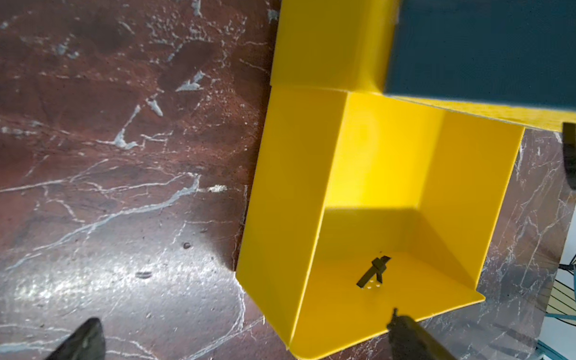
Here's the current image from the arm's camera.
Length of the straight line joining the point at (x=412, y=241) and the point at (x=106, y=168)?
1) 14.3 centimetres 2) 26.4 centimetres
2
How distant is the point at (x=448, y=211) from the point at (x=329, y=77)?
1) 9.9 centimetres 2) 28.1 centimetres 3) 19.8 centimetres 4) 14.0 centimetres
3
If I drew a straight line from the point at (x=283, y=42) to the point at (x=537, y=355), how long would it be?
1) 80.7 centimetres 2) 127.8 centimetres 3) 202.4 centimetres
1
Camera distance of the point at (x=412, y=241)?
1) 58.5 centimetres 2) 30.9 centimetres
2
